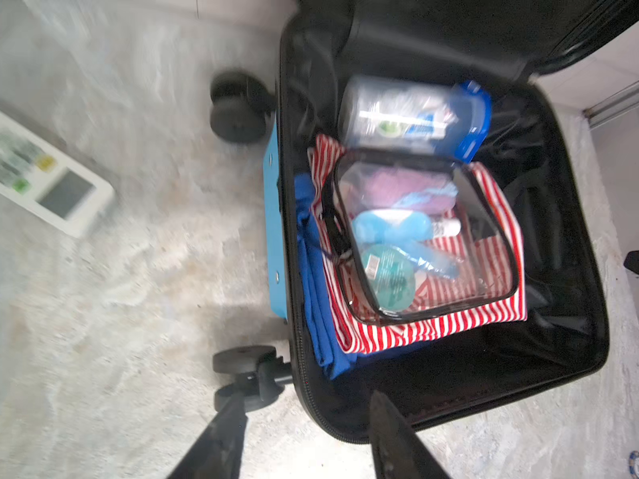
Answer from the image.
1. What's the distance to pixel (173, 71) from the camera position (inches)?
11.8
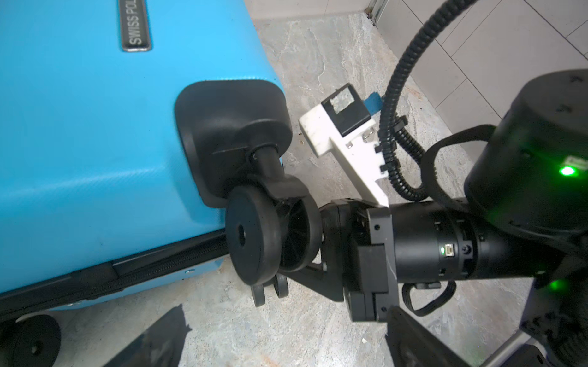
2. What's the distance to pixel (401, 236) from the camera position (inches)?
5.6
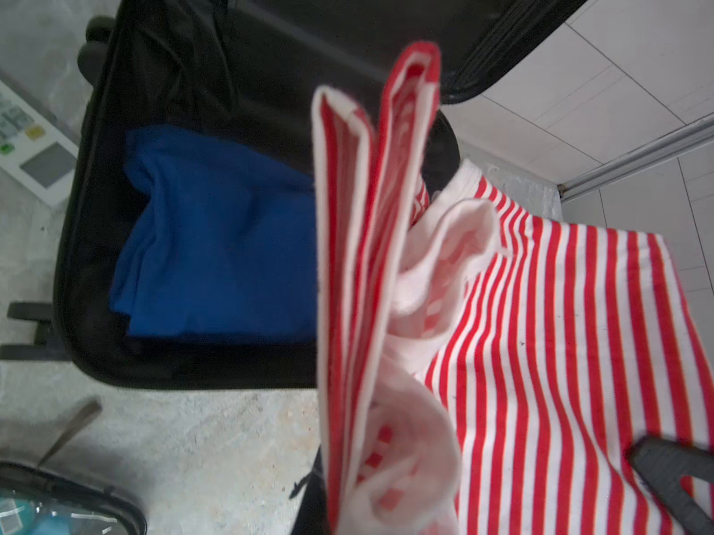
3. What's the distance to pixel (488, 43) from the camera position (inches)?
13.4
